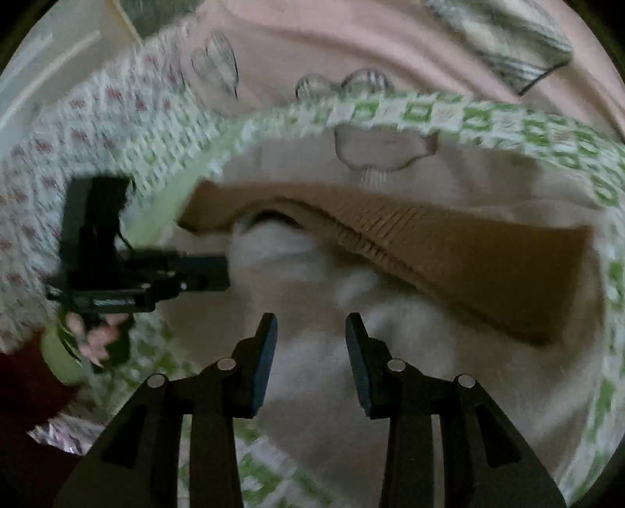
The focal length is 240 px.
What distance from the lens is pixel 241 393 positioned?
6.7 centimetres

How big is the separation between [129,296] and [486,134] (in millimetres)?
350

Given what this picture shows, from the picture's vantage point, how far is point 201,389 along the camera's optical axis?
0.063m

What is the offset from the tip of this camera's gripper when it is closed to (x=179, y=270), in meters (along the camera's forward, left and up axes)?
(0.039, 0.102, 0.027)

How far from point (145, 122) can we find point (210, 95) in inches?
8.56

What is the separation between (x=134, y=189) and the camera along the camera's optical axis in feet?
1.827

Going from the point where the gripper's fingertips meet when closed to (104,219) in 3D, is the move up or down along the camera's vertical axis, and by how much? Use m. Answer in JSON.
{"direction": "up", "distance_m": 0.069}

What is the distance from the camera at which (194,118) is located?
1.809ft

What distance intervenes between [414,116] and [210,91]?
0.595m

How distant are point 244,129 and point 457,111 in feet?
1.405

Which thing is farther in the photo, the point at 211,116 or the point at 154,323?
the point at 211,116

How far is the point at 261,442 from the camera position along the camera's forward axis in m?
0.133

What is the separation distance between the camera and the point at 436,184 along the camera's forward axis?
0.186 meters

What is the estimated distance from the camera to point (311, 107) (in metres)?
0.360

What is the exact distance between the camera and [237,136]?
0.471 meters

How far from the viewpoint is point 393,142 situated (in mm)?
237

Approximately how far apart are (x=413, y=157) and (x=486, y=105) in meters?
0.144

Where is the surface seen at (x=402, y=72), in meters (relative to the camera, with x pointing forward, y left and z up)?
(0.259, -0.139, 0.277)

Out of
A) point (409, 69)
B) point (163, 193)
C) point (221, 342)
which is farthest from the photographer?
point (163, 193)

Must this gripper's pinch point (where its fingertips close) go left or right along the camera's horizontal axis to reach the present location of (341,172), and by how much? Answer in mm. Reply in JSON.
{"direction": "right", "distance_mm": 33}

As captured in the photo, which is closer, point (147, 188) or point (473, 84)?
point (473, 84)

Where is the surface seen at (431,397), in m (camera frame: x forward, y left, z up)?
(0.063, -0.041, -0.046)

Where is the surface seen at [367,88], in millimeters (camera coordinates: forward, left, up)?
(297, -89, 260)

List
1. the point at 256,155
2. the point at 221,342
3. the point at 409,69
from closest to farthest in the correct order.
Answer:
1. the point at 221,342
2. the point at 409,69
3. the point at 256,155

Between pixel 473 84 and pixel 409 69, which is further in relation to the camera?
pixel 409 69

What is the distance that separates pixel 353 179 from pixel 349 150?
0.057 meters

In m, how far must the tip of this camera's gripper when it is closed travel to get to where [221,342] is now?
0.112
